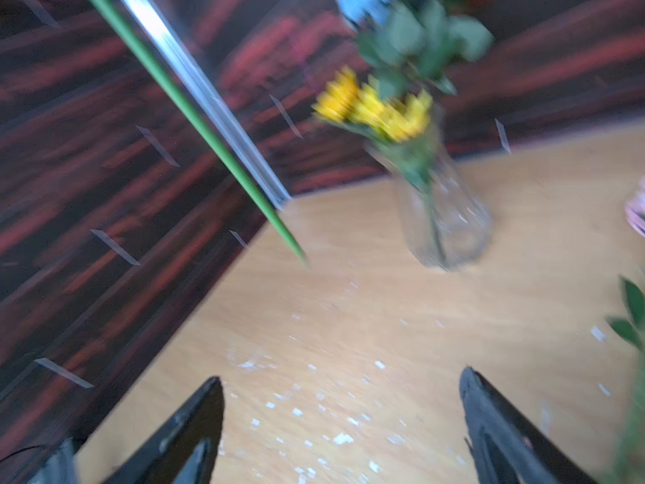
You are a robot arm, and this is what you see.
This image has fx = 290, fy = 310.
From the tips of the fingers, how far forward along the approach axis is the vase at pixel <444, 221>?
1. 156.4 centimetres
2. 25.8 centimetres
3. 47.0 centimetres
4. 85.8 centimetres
2.
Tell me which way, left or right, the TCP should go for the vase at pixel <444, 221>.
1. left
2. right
2.
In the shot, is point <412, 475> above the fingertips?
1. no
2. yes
1.
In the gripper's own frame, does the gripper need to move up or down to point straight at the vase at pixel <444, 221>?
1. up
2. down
2.
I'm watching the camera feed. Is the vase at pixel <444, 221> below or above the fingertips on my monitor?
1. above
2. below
1.
